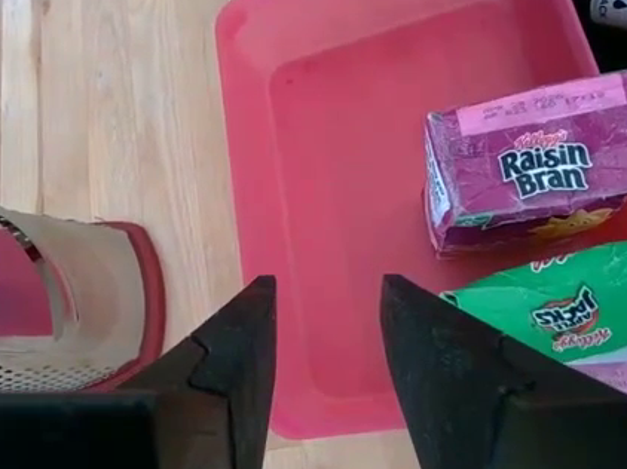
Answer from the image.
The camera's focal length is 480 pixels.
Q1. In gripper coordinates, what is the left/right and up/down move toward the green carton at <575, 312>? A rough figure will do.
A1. right: 8 centimetres / down: 3 centimetres

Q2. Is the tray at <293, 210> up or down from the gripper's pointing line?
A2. down

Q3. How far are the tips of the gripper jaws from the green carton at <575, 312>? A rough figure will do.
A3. 9 centimetres

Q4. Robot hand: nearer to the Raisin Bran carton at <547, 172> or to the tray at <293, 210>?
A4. the Raisin Bran carton

